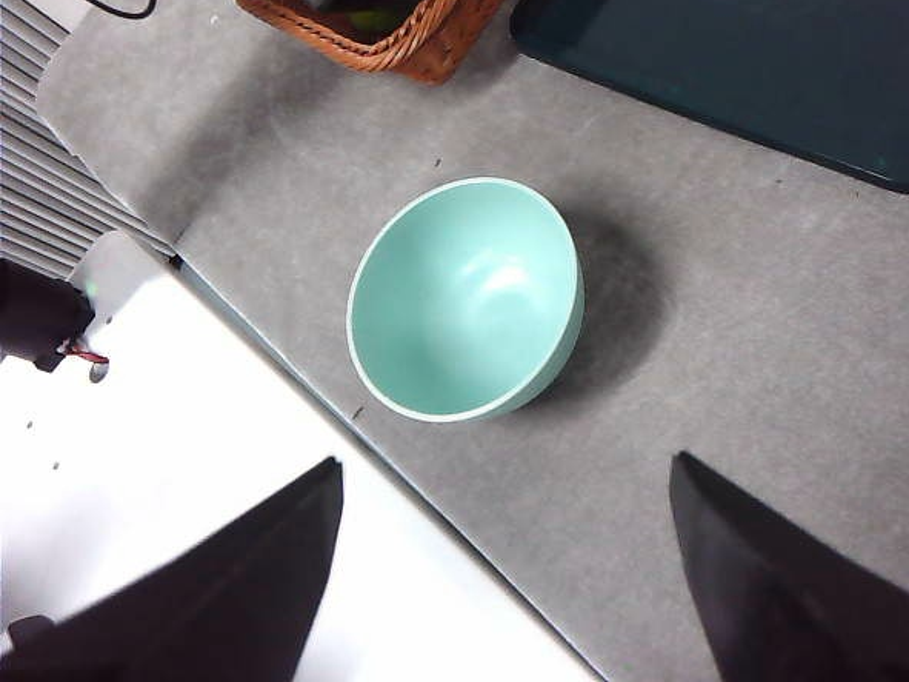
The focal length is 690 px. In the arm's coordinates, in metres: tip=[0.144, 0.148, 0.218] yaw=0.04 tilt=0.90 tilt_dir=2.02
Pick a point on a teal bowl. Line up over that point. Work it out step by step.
Teal bowl: pixel (463, 297)
Spot straight below the gripper: (721, 569)
Offset right in the picture ~ -0.118 m
Offset up in the picture ~ 0.140 m
Picture right, in the arm's axes = (cos(yaw), sin(yaw)) = (cos(0.04), sin(0.04)) = (0.999, 0.040)
Picture up, in the arm's axes = (-sin(yaw), cos(yaw)) = (-0.040, 0.999)
Move = offset right * picture right + offset up * picture up = -0.118 * (0.999, 0.040) + 0.140 * (-0.040, 0.999) = (-0.123, 0.135) m
New position = tip + move = (0.144, 0.148) + (-0.123, 0.135) = (0.021, 0.283) m
Length of the move = sqrt((-0.123)**2 + 0.135**2) = 0.183 m
Lined up before the move (within 0.02 m)? 0.183 >= 0.02, so no
